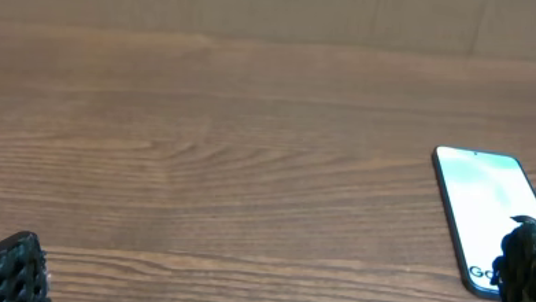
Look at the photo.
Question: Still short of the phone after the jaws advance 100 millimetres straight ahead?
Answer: Yes.

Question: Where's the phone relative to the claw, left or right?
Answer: Right.

